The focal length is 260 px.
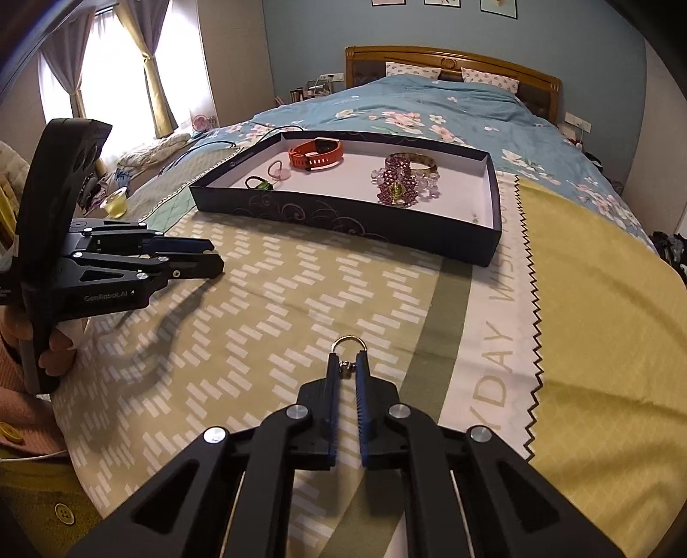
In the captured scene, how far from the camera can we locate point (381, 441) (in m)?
0.07

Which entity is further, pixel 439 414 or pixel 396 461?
pixel 439 414

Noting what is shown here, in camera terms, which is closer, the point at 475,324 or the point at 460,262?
the point at 475,324

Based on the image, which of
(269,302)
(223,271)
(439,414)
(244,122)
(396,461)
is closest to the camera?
(396,461)

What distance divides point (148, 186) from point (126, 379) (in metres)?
0.41

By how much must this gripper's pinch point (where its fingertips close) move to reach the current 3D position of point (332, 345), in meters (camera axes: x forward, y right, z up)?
(0.008, -0.007, 0.011)

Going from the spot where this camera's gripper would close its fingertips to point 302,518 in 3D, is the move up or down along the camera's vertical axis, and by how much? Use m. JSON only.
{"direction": "down", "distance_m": 0.056}

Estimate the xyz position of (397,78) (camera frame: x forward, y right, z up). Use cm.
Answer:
(139.3, 38.3, 158.8)

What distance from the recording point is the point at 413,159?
289 millimetres

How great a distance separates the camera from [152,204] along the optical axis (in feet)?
0.96

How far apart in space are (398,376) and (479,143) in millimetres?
823

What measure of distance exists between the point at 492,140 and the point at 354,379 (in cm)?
94.3

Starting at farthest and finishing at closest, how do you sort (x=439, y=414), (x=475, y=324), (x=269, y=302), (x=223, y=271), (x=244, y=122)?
(x=244, y=122) → (x=223, y=271) → (x=269, y=302) → (x=475, y=324) → (x=439, y=414)

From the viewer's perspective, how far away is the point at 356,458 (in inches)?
3.88

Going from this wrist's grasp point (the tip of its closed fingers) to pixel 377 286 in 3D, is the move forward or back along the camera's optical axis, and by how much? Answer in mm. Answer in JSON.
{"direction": "forward", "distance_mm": 33}

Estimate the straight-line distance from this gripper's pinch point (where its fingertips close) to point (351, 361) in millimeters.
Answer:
5

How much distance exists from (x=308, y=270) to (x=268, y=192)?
3.15 inches

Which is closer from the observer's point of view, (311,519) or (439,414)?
(311,519)

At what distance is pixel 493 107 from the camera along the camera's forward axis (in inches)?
42.47

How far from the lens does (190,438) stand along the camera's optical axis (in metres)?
0.10

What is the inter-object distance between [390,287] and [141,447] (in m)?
0.18

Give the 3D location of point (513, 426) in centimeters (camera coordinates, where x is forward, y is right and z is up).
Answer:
(9.7, 8.1, -6.2)

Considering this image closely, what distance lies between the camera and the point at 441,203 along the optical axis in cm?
22.2

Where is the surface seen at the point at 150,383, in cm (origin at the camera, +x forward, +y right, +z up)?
(12.4, -12.0, -5.3)

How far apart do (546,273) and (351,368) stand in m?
0.17

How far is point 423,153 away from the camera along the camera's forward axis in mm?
283

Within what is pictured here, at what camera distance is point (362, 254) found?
0.601 ft
